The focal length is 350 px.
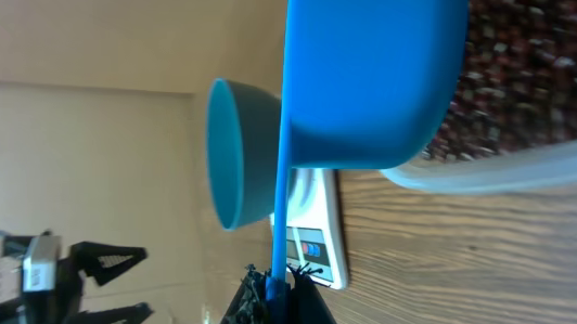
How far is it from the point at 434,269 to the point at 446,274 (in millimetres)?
11

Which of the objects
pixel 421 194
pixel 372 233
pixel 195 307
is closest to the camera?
pixel 421 194

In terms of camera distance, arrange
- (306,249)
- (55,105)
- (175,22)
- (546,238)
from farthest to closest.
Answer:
(55,105) > (175,22) > (306,249) > (546,238)

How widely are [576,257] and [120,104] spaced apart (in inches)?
44.61

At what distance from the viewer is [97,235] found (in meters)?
0.989

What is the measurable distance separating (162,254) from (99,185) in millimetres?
273

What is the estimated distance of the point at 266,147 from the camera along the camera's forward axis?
331 millimetres

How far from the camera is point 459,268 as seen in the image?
0.767 feet

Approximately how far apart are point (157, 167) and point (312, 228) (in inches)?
33.34

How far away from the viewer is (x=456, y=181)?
0.146 m

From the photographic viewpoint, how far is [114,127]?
1.051 m

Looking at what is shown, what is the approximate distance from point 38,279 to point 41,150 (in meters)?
0.748

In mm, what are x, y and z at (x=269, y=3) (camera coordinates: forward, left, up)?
(529, 28, 239)

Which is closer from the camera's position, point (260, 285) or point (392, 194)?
point (260, 285)

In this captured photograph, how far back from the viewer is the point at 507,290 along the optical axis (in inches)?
8.01

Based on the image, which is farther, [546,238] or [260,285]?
[546,238]

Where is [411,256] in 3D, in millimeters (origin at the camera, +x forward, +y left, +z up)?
(274, -96, -74)

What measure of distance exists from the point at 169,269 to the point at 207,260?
13.4cm

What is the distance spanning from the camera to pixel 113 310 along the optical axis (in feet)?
1.226

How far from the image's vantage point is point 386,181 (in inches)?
11.67

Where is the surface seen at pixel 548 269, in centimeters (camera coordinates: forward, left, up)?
(18.3, -13.6, -5.6)

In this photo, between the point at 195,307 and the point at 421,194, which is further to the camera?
the point at 195,307

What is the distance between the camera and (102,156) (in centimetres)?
102.2
